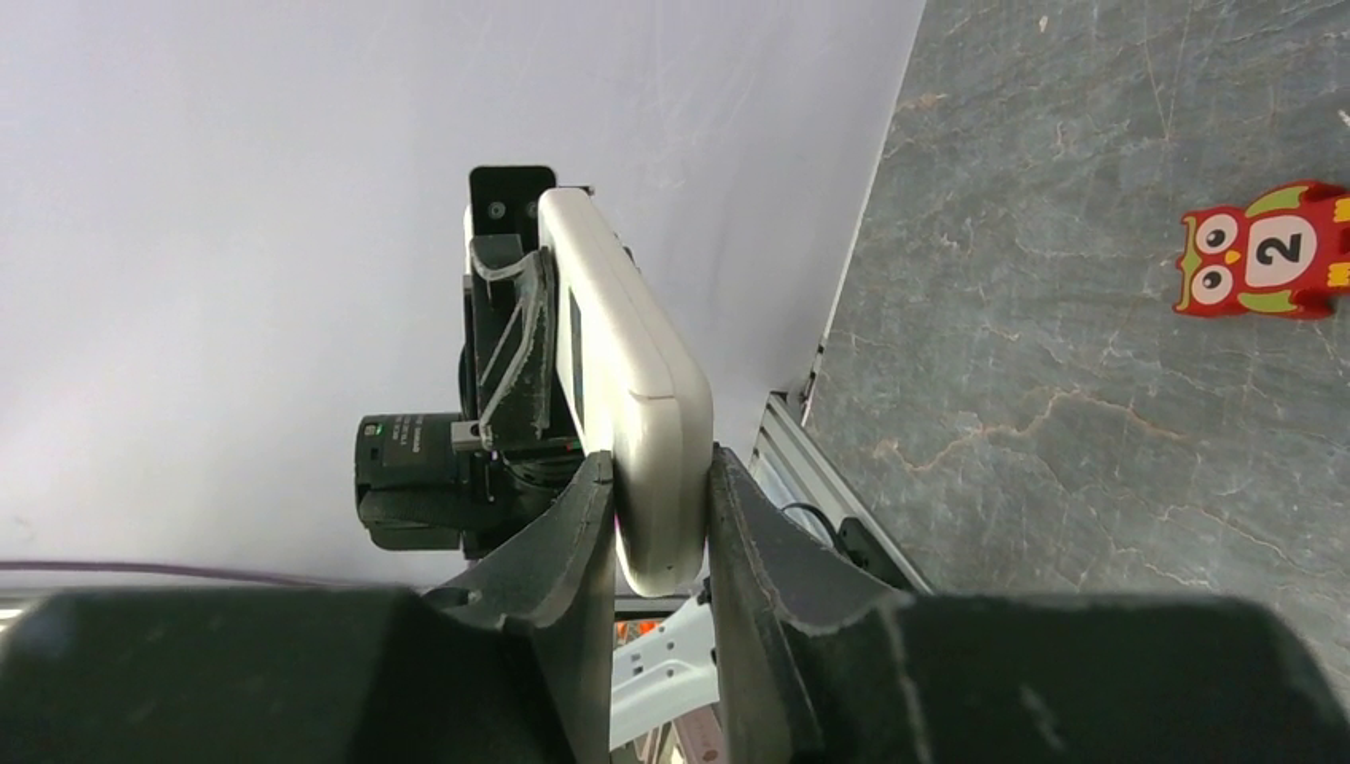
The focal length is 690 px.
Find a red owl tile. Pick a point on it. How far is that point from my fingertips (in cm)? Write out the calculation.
Where the fingertips would meet: pixel (665, 463), depth ~ 14.9 cm
Red owl tile: pixel (1263, 263), depth ~ 28.8 cm
Forward = object depth - fingertip depth = 28.8 - 14.9 = 13.9 cm
Right of the fingertips ~ 25.2 cm
Down from the fingertips ~ -6.8 cm
Straight-line distance = sqrt(forward**2 + right**2 + down**2) = sqrt(13.9**2 + 25.2**2 + (-6.8)**2) = 29.6 cm
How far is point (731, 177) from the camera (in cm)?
66.8
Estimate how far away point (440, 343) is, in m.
0.672
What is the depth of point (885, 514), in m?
0.557
